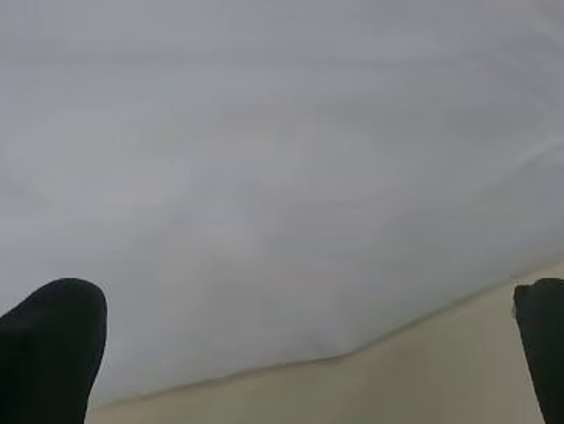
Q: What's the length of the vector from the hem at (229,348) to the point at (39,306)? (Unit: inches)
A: ~4.2 in.
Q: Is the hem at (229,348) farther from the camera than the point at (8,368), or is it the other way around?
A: The hem at (229,348).
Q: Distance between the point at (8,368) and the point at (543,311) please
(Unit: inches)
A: ~3.0 in.
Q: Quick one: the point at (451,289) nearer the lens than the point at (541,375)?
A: No.
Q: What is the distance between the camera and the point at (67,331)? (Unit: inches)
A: ~3.1 in.
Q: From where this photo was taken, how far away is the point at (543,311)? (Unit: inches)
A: ~3.7 in.
